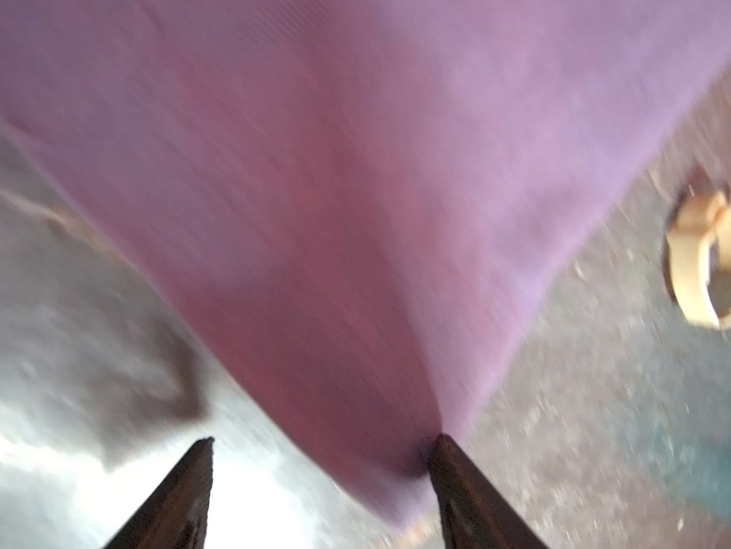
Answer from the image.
| tip-to-cloth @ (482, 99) offset | right: 2 inches; up: 3 inches; forward: 3 inches |
